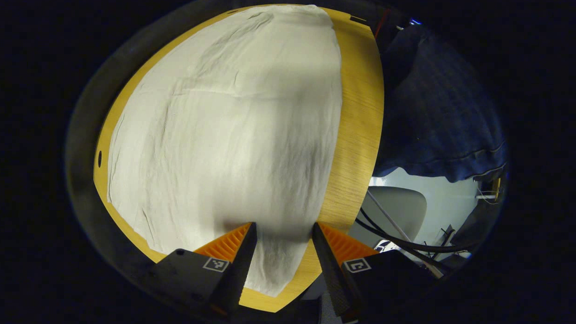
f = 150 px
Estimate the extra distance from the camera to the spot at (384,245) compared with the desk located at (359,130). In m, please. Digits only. 0.192
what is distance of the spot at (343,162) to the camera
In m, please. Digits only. 0.134
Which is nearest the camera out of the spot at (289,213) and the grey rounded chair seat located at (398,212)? spot at (289,213)
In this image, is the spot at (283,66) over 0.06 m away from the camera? yes
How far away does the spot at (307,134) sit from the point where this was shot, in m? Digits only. 0.135
